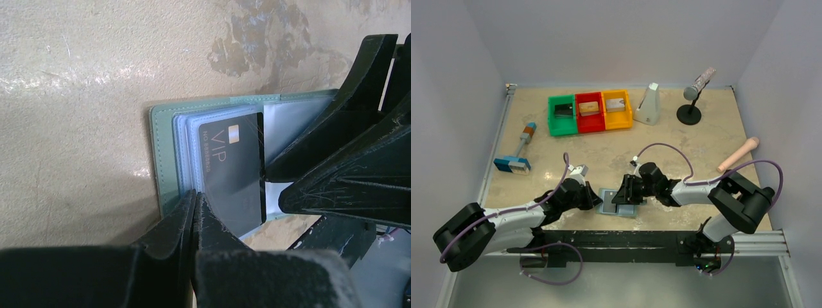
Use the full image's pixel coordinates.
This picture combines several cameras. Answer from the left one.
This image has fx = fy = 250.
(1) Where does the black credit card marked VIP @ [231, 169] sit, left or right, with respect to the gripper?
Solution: Confirmed: right.
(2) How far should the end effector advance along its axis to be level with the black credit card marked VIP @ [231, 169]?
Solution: About 0.019 m along the axis.
